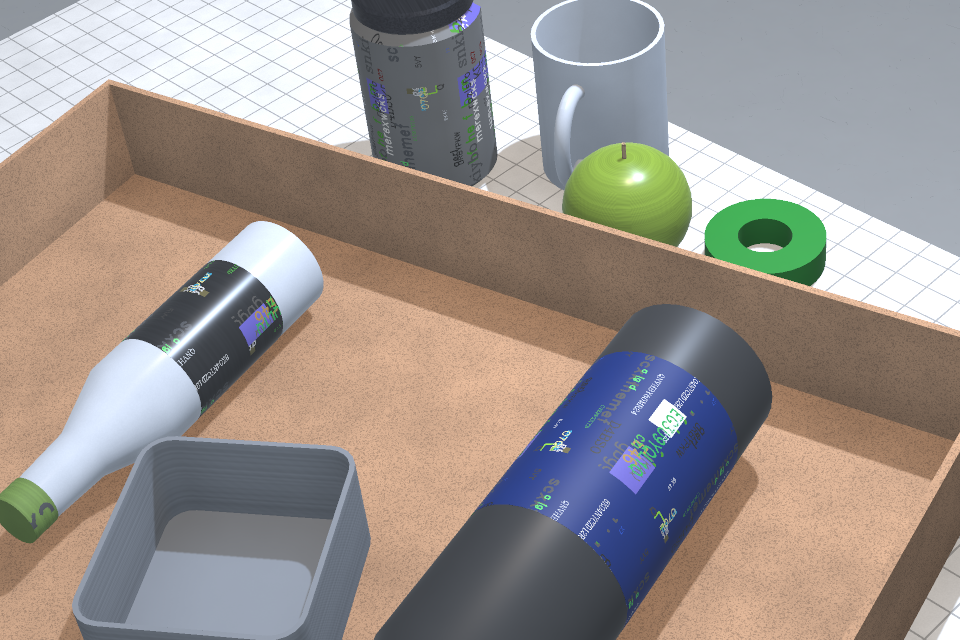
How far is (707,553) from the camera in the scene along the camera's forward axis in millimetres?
865

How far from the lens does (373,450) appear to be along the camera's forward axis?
94.4cm

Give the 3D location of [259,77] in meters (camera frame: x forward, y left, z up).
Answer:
(1.248, 0.159, 0.175)

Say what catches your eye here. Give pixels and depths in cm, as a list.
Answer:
- mug (598, 91): 104.6 cm
- bin (228, 545): 89.8 cm

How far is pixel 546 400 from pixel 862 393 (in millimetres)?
171

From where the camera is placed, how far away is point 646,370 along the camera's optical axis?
0.84 meters

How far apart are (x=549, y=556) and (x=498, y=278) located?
0.29 meters

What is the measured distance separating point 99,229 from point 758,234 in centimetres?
42.3

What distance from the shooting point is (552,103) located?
1.07 m

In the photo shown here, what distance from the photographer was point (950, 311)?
986 mm

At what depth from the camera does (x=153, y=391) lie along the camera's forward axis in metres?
0.92

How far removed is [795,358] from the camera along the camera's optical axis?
932mm

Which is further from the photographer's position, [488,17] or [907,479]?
[488,17]

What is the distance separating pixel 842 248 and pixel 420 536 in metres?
0.33

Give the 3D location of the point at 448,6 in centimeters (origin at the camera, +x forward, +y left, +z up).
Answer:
(103.1, 1.9, 18.7)

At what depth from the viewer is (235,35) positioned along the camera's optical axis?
4.252 feet

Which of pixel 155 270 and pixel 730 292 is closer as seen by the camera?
pixel 730 292

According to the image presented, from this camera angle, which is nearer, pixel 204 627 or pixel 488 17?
pixel 204 627
